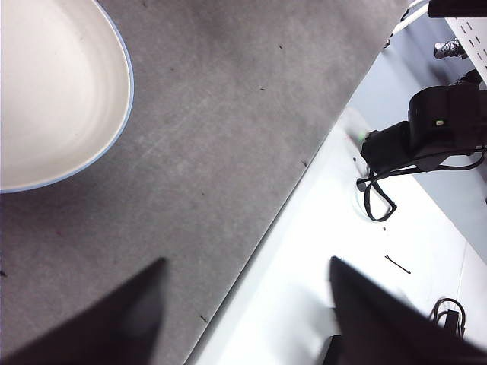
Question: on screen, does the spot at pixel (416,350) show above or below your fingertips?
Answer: below

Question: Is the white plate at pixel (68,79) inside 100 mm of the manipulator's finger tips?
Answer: no

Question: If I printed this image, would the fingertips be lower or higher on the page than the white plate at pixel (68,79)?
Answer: lower

